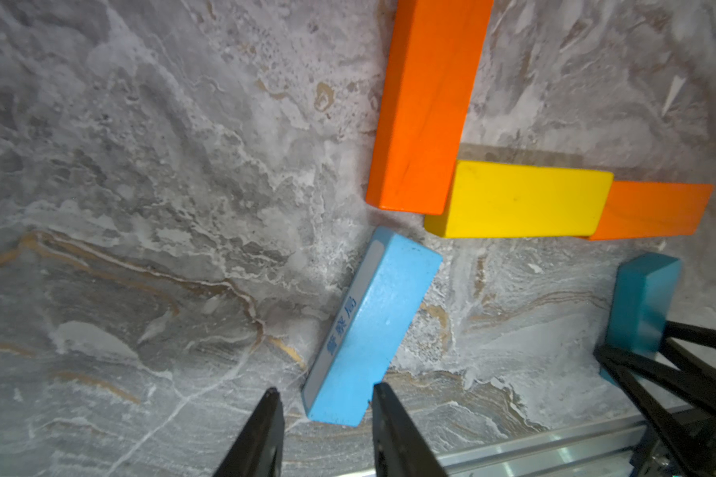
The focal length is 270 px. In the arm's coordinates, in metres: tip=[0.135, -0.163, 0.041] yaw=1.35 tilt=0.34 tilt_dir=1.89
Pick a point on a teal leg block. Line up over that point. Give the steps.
Teal leg block: at (638, 332)
Going straight down, the gripper lands at: (308, 340)
Gap right in the picture ≈ 0.211 m
Gap up in the picture ≈ -0.024 m, ignoring height (the point only appears above the landing spot because of the viewpoint)
Picture right, in the arm's axes = (cos(yaw), sin(yaw)) = (cos(1.35), sin(1.35)) = (0.219, 0.976)
Picture up, in the arm's axes = (-sin(yaw), cos(yaw)) = (-0.976, 0.219)
Move = gap right × picture right + gap up × picture up = 0.211 × (0.219, 0.976) + (-0.024) × (-0.976, 0.219) = (0.070, 0.201) m
New position = tip + move = (0.135, -0.163) + (0.070, 0.201) = (0.205, 0.038) m
Length of the move = √(0.070² + 0.201²) = 0.213 m
Lined up before the move (within 0.02 m)? 0.213 ≥ 0.02, so no
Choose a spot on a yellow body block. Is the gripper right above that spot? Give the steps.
Yellow body block: at (505, 199)
Going straight down, the gripper lands at: (308, 340)
Gap right in the picture ≈ 0.083 m
Gap up in the picture ≈ 0.061 m
Picture right, in the arm's axes = (cos(yaw), sin(yaw)) = (cos(1.35), sin(1.35)) = (0.219, 0.976)
Picture up, in the arm's axes = (-sin(yaw), cos(yaw)) = (-0.976, 0.219)
Move = gap right × picture right + gap up × picture up = 0.083 × (0.219, 0.976) + 0.061 × (-0.976, 0.219) = (-0.041, 0.094) m
New position = tip + move = (0.135, -0.163) + (-0.041, 0.094) = (0.094, -0.069) m
Length of the move = √((-0.041)² + 0.094²) = 0.103 m
Lined up (within 0.02 m)? 0.103 ≥ 0.02, so no
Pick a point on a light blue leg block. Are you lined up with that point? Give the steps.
Light blue leg block: at (396, 270)
Going straight down, the gripper lands at: (308, 340)
Gap right in the picture ≈ 0.034 m
Gap up in the picture ≈ 0.034 m
Picture right, in the arm's axes = (cos(yaw), sin(yaw)) = (cos(1.35), sin(1.35)) = (0.219, 0.976)
Picture up, in the arm's axes = (-sin(yaw), cos(yaw)) = (-0.976, 0.219)
Move = gap right × picture right + gap up × picture up = 0.034 × (0.219, 0.976) + 0.034 × (-0.976, 0.219) = (-0.026, 0.041) m
New position = tip + move = (0.135, -0.163) + (-0.026, 0.041) = (0.109, -0.122) m
Length of the move = √((-0.026)² + 0.041²) = 0.049 m
Lined up (within 0.02 m)? 0.049 ≥ 0.02, so no
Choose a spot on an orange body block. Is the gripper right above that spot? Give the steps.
Orange body block: at (439, 30)
Going straight down, the gripper lands at: (308, 340)
Gap right in the picture ≈ 0.042 m
Gap up in the picture ≈ 0.113 m
Picture right, in the arm's axes = (cos(yaw), sin(yaw)) = (cos(1.35), sin(1.35)) = (0.219, 0.976)
Picture up, in the arm's axes = (-sin(yaw), cos(yaw)) = (-0.976, 0.219)
Move = gap right × picture right + gap up × picture up = 0.042 × (0.219, 0.976) + 0.113 × (-0.976, 0.219) = (-0.101, 0.066) m
New position = tip + move = (0.135, -0.163) + (-0.101, 0.066) = (0.034, -0.097) m
Length of the move = √((-0.101)² + 0.066²) = 0.121 m
Lined up (within 0.02 m)? 0.121 ≥ 0.02, so no
